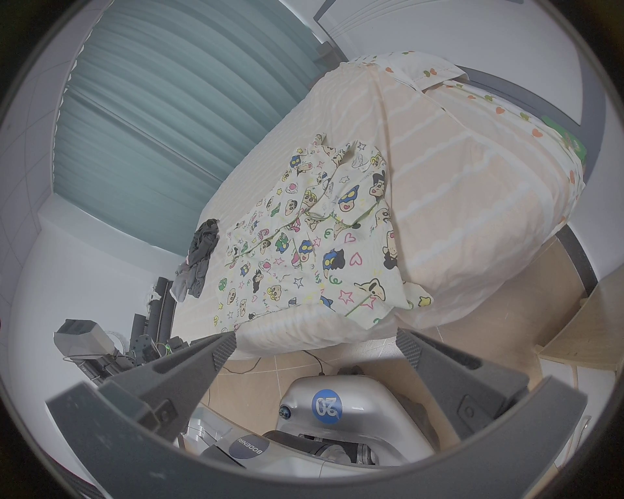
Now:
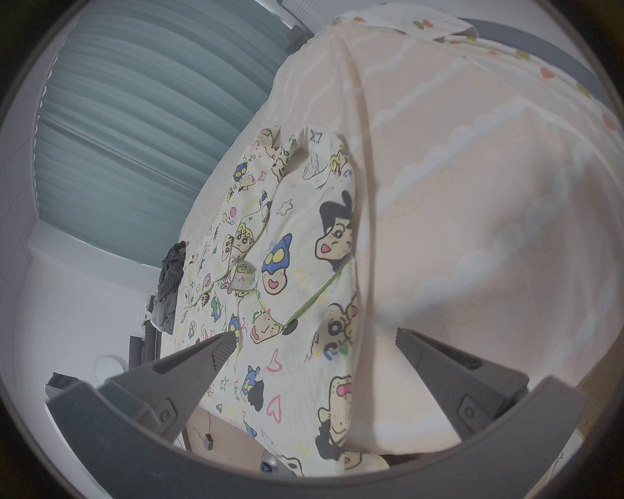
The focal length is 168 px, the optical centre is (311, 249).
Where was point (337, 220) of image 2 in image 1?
[378, 181]
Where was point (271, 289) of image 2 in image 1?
[344, 211]
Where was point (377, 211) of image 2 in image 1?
[393, 181]
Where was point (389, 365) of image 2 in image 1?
[402, 234]
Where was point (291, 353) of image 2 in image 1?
[358, 235]
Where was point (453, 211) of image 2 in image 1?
[422, 180]
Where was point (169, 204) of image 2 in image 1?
[189, 189]
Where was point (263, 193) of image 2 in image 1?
[323, 173]
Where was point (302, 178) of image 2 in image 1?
[352, 167]
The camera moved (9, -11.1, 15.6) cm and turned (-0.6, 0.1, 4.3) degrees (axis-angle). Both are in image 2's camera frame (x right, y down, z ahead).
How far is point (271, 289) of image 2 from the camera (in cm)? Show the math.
Match in image 1: (344, 211)
Lens distortion: small
With the camera's turn undone = (344, 211) rotated by (0.6, -0.1, -4.3) degrees = (341, 207)
Shift in y = 207 - 289 = -82 px
Pixels from centre = 207 - 249 = -42 px
Depth = (focal length * move down - pixels from centre * move ahead) / shift = (168 * (-11.1) - (-42) * 15.6) / (-82) = (-1864.8 - (-655.2)) / (-82) = -1209.6 / (-82) = 14.8 cm
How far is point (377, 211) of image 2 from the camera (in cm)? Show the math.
Match in image 1: (393, 181)
Lens distortion: too large to triangulate
Estimated depth: about 12.5 cm
